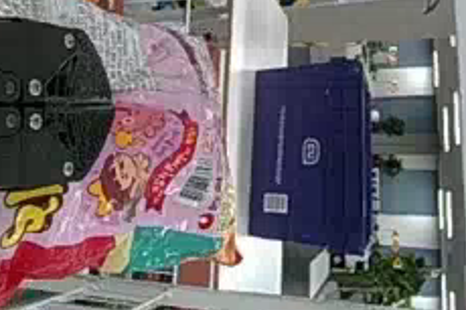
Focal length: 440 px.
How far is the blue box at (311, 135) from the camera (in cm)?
122.7
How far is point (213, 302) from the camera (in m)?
0.388
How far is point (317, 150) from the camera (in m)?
1.230
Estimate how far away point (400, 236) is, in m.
9.145
